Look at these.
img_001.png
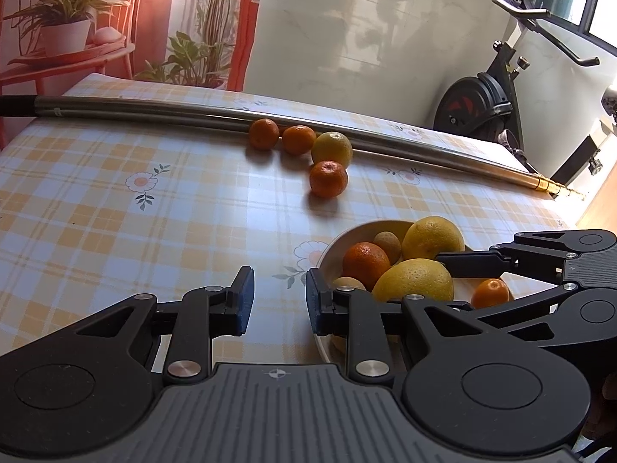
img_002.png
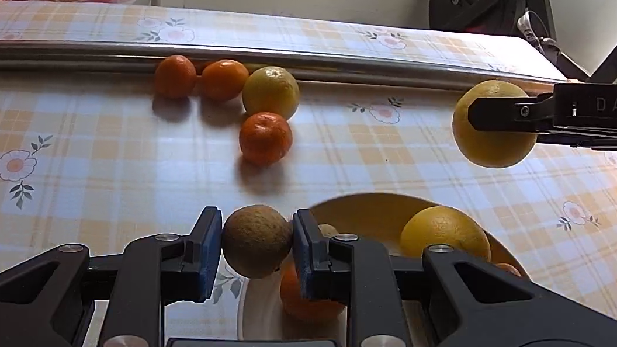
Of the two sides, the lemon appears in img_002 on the right.
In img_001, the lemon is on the right.
